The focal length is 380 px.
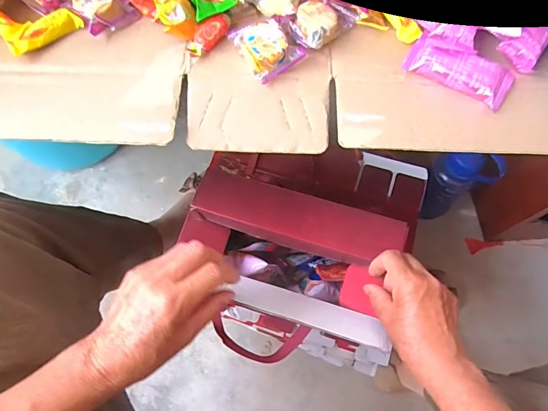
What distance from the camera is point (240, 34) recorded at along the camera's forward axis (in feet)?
1.18

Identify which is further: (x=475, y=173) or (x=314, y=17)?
(x=475, y=173)

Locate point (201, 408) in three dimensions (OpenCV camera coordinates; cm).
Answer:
(-12.9, 35.9, 67.8)

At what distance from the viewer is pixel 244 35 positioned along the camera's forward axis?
1.176ft

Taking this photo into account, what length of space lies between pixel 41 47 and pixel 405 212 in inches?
22.37

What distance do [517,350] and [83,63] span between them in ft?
2.68

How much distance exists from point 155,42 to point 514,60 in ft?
1.13

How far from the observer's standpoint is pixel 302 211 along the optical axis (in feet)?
1.53

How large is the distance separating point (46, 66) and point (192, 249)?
229 millimetres

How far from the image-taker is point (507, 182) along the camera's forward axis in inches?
26.99

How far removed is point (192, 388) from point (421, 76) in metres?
0.63

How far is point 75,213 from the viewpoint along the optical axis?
0.53 metres

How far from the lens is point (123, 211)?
2.783 feet

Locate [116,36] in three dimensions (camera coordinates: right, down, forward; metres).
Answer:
(-0.157, -0.168, 0.380)

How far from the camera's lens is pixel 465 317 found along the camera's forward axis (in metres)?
0.74

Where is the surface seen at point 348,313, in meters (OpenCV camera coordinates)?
(0.081, 0.117, 0.416)

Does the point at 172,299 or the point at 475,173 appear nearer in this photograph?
the point at 172,299

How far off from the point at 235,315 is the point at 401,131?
0.41 meters

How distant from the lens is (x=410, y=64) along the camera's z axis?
1.184 feet

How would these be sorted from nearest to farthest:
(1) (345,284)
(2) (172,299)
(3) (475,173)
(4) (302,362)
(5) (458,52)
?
1. (2) (172,299)
2. (5) (458,52)
3. (1) (345,284)
4. (3) (475,173)
5. (4) (302,362)

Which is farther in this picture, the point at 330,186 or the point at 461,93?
the point at 330,186

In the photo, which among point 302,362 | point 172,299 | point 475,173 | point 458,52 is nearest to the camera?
point 172,299

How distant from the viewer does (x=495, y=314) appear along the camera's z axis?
2.420ft
